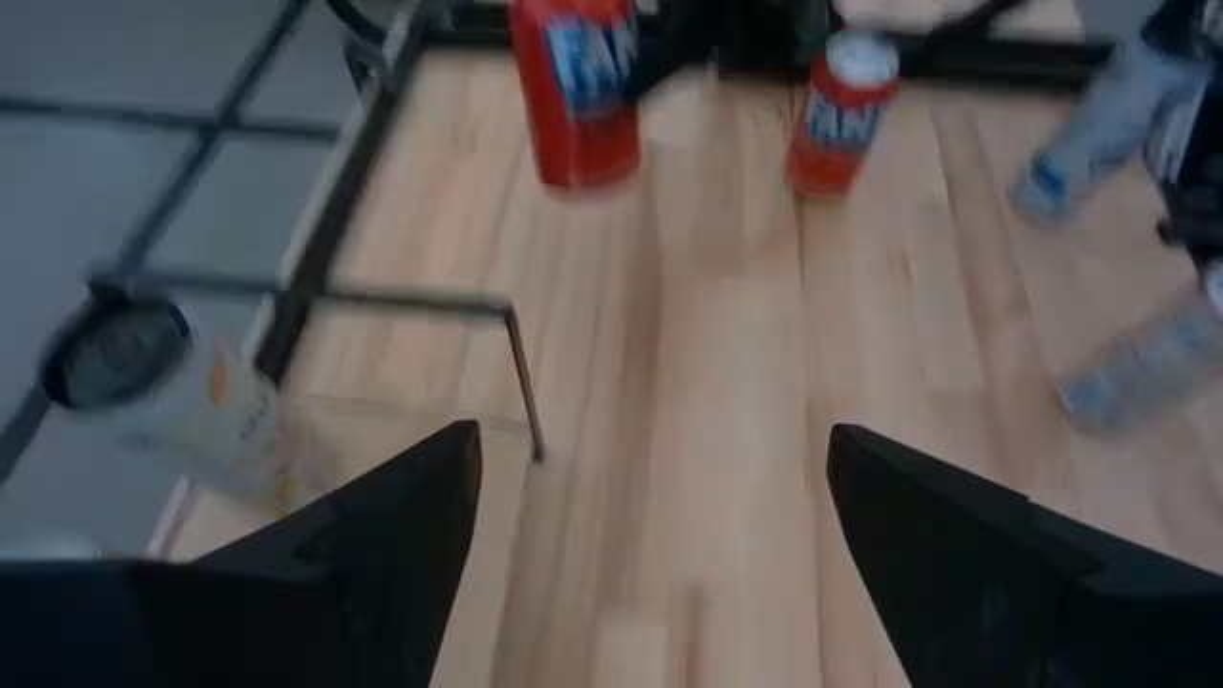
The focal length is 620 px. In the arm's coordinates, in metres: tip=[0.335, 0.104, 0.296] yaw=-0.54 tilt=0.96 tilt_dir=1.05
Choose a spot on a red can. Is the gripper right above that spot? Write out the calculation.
Red can: at (576, 35)
Spot straight below the gripper: (649, 681)
Offset right in the picture ≈ -0.033 m
Offset up in the picture ≈ 0.261 m
Picture right, in the arm's axes = (cos(yaw), sin(yaw)) = (cos(-0.54), sin(-0.54)) = (0.858, -0.514)
Picture up, in the arm's axes = (-sin(yaw), cos(yaw)) = (0.514, 0.858)
Move = offset right * picture right + offset up * picture up = -0.033 * (0.858, -0.514) + 0.261 * (0.514, 0.858) = (0.106, 0.241) m
Goal = tip + move = (0.335, 0.104) + (0.106, 0.241) = (0.441, 0.345) m
Distance to move = sqrt(0.106^2 + 0.241^2) = 0.263 m
Lined up (within 0.02 m)? 0.263 >= 0.02, so no
